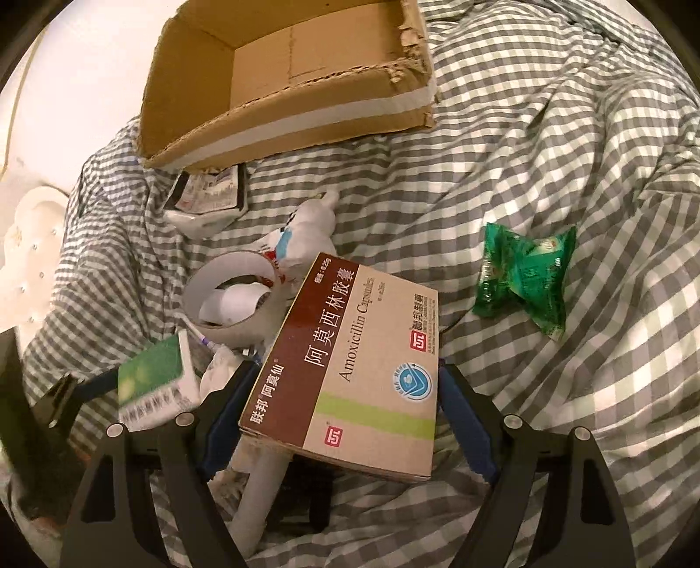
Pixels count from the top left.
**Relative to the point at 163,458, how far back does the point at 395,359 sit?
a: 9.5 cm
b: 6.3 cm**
b

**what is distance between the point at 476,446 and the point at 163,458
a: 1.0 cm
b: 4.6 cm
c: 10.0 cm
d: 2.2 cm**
c

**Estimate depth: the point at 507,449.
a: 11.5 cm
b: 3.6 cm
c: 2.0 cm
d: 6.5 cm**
d

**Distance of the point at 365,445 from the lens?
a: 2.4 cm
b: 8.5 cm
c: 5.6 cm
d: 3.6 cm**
b

